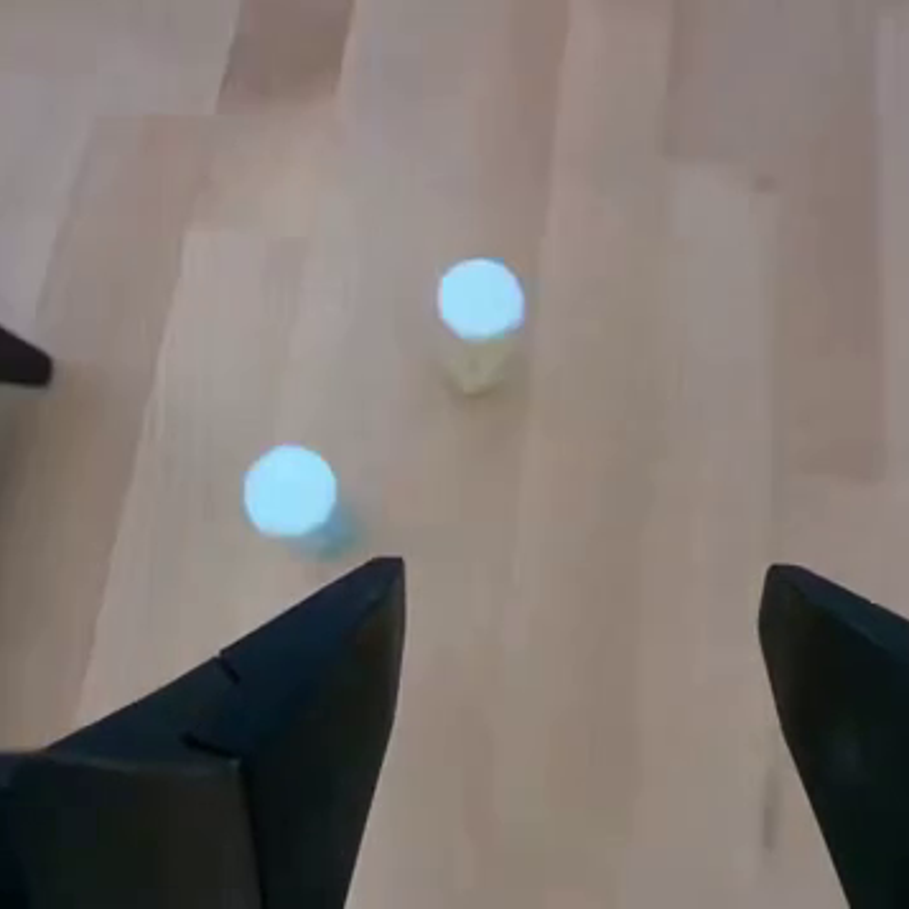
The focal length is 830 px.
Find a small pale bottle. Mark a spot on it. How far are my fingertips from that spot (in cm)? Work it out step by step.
Where the fingertips would meet: at (587, 602), depth ~ 11.0 cm
Small pale bottle: at (479, 296), depth ~ 26.0 cm
Ahead = object depth - fingertip depth = 26.0 - 11.0 = 15.0 cm
Right of the fingertips ~ -2.0 cm
Down from the fingertips ~ -7.0 cm
Total distance = sqrt(ahead**2 + right**2 + down**2) = sqrt(15.0**2 + (-2.0)**2 + (-7.0)**2) = 16.7 cm
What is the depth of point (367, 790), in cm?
9.0
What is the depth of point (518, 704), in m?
0.29
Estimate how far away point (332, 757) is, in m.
0.08
